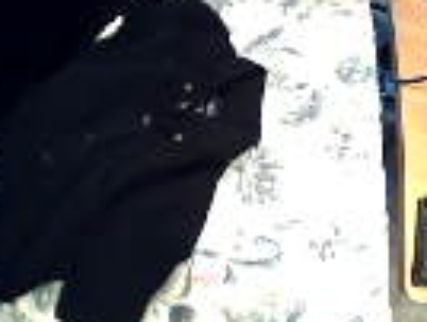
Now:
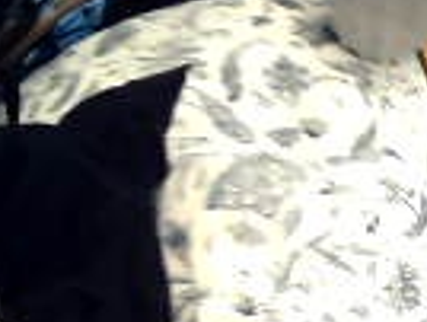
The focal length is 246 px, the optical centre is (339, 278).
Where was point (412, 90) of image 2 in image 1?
[342, 12]
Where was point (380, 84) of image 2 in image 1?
[306, 5]
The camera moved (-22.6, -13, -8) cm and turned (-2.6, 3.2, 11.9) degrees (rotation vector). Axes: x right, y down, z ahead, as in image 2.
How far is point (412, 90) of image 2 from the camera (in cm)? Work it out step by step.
In image 1: (342, 12)
Lens distortion: too large to triangulate
Depth: about 33.6 cm
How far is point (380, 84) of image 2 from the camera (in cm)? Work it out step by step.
In image 1: (306, 5)
Lens distortion: too large to triangulate
Depth: about 31.3 cm
